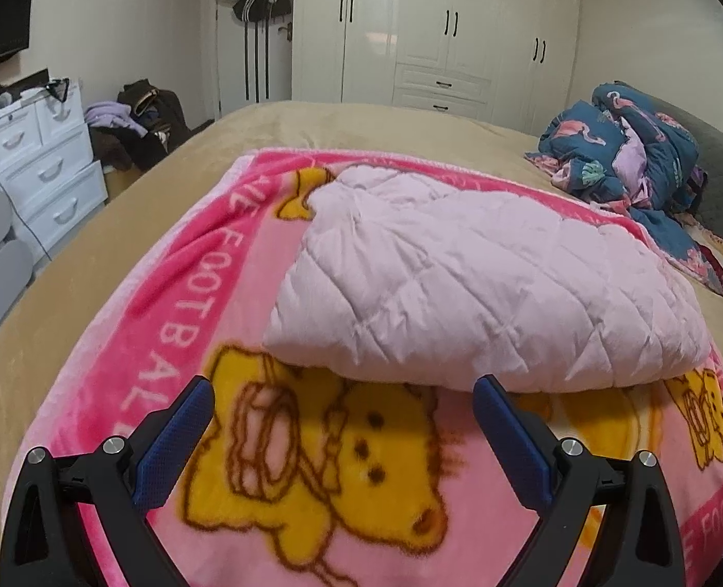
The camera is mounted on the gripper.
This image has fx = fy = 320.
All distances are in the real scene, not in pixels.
Input: How far are the spot at <299, 330> and the spot at <430, 203> from each other? No need to be exact. Spell it out.
Output: twenty centimetres
Input: How far from the camera would you say the spot at <438, 95> is? No need to be exact. Spell it out.
Output: two hundred thirteen centimetres
Input: What depth does the camera see the spot at <299, 330> at? No need to be exact. Spell it out.
Output: twenty centimetres
Input: How far is the spot at <430, 203> from me, looking through this camera? No need to be exact. Spell it out.
Output: thirty-two centimetres
Input: Guess how far the spot at <480, 538> is from the lens. No need to be exact. Spell it out.
Output: seventeen centimetres
Input: does the spot at <477, 163> sit further than 200 centimetres away from the lens
Answer yes or no.
Output: no
